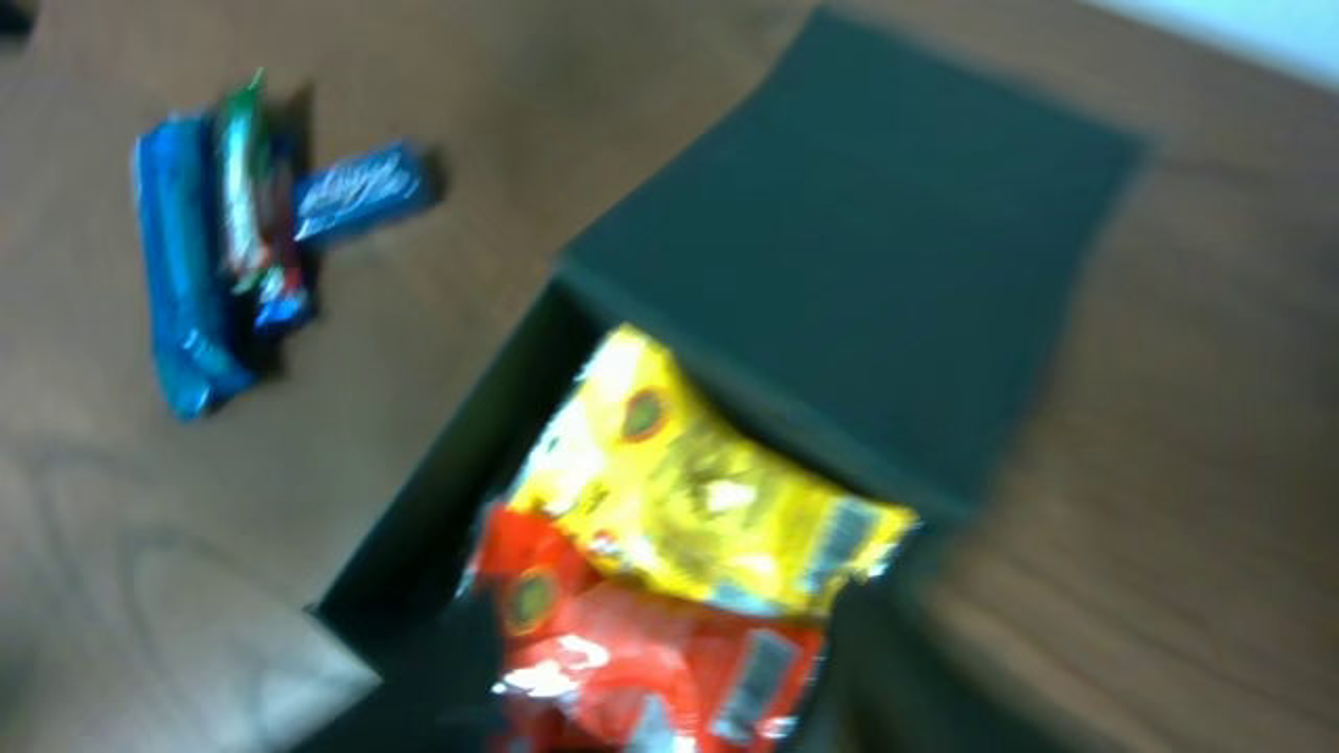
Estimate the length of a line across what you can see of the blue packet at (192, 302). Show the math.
Physical size ≈ 17.7 cm
Endpoints: (163, 124), (210, 407)
Size in pixels = √((210 − 163)² + (407 − 124)²) = 287 px
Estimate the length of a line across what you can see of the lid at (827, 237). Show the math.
Physical size ≈ 20.0 cm
Endpoints: (669, 166), (1053, 338)
Size in pixels = √((1053 − 669)² + (338 − 166)²) = 421 px
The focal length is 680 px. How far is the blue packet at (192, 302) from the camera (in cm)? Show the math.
Depth = focal length × physical size ÷ size in pixels = 680 × 17.7 ÷ 287 = 41.9 cm
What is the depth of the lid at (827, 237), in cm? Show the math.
Depth = focal length × physical size ÷ size in pixels = 680 × 20.0 ÷ 421 = 32.3 cm
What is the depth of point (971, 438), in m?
0.267
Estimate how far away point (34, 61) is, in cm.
50.0
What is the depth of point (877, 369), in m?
0.283
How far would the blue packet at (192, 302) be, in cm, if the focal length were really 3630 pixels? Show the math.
Depth = focal length × physical size ÷ size in pixels = 3630 × 17.7 ÷ 287 = 223.9 cm
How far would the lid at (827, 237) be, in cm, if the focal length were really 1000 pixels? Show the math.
Depth = focal length × physical size ÷ size in pixels = 1000 × 20.0 ÷ 421 = 47.5 cm
